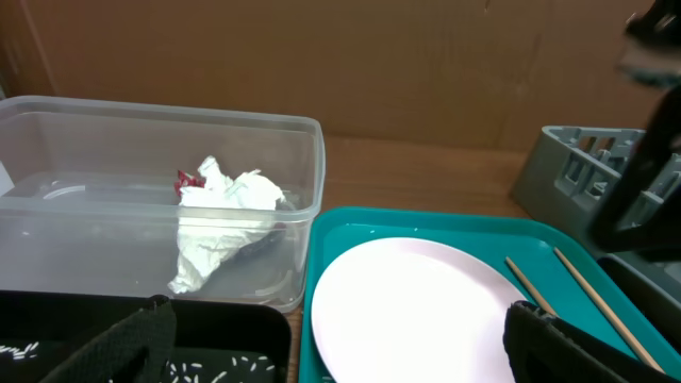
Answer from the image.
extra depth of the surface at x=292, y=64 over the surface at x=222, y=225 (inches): 12.9
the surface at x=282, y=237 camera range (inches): 9.5
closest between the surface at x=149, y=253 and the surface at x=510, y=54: surface at x=149, y=253
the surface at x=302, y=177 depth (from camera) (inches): 15.7
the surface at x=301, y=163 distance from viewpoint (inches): 15.5
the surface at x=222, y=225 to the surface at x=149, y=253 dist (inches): 4.2
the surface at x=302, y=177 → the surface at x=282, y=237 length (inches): 6.5
